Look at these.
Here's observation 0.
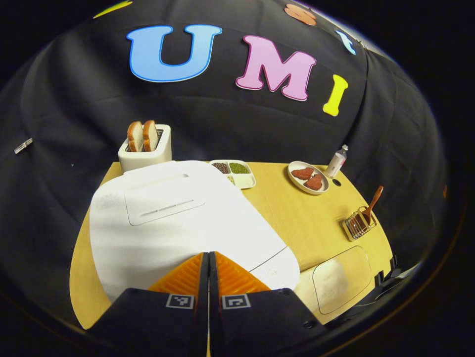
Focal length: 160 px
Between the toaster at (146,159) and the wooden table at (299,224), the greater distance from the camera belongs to the wooden table.
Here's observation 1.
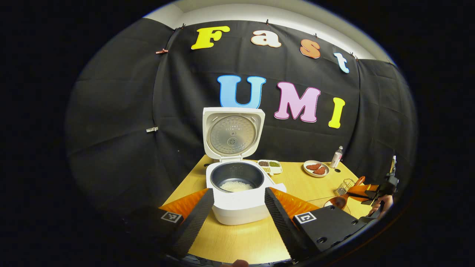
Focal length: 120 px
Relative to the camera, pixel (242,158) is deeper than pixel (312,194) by 0.45 metres.
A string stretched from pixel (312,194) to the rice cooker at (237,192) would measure 0.43 metres.
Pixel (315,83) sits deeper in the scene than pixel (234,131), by 0.18 metres.
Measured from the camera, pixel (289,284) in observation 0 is 0.13 metres away.
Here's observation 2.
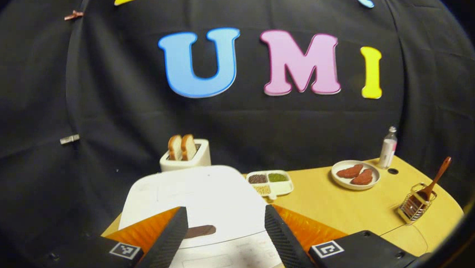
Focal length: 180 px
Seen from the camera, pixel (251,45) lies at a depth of 0.61 metres.
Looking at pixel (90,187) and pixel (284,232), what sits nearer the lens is pixel (284,232).
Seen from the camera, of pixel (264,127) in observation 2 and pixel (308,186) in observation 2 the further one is pixel (264,127) in observation 2.
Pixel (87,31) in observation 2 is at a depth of 0.49 metres.
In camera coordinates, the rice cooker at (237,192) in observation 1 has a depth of 0.29 metres.
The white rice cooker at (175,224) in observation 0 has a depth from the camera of 0.17 metres.
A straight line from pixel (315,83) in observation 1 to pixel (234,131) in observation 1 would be 0.74 metres long.
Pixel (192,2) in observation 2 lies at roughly 0.54 metres from the camera.
